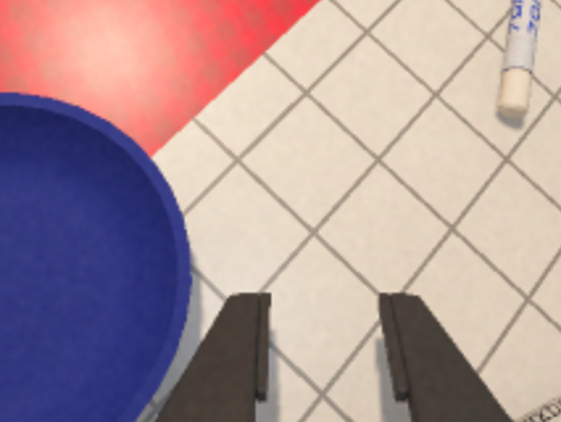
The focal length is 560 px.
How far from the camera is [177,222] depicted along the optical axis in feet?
0.424

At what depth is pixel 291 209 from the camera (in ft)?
0.491

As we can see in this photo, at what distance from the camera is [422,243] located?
15.4cm

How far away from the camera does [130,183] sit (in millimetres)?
134
